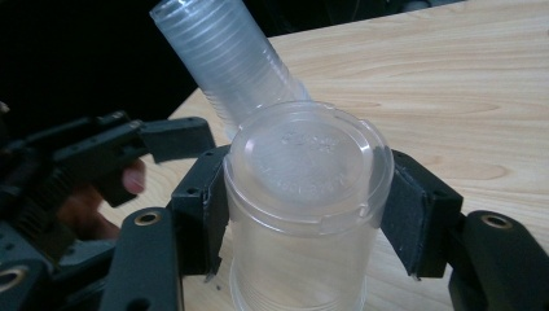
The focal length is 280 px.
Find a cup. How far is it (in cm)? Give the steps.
Location: (307, 163)
Edge pixels: (229, 206), (383, 206)
Apparent size = 383 - 229 = 154 px
Physical size ≈ 4.6 cm
Depth = focal length · physical size / apparent size = 280 · 4.6 / 154 = 8.4 cm
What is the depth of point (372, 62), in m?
0.350
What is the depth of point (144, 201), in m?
0.383
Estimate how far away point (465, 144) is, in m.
0.217
